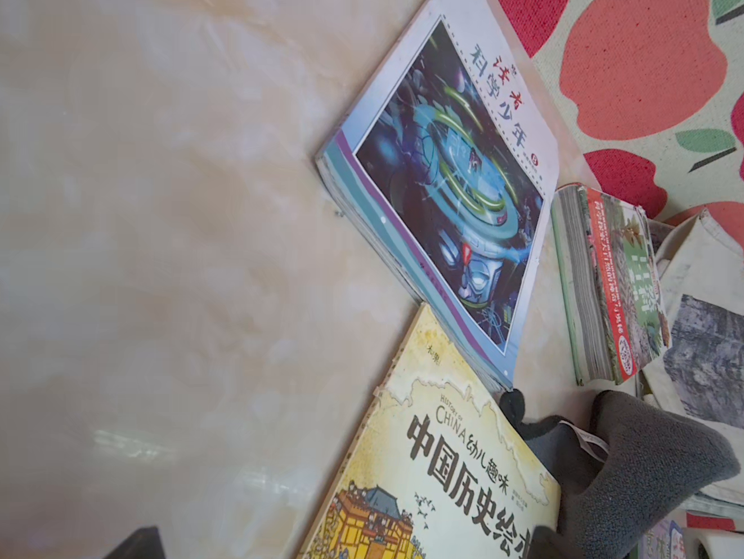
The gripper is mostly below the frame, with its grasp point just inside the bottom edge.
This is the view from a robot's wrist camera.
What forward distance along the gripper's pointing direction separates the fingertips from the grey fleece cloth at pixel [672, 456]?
12.8 centimeters
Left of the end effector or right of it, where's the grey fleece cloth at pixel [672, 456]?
Right
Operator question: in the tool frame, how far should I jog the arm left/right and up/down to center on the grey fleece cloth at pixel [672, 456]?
22.1 centimeters right and 9.8 centimeters down
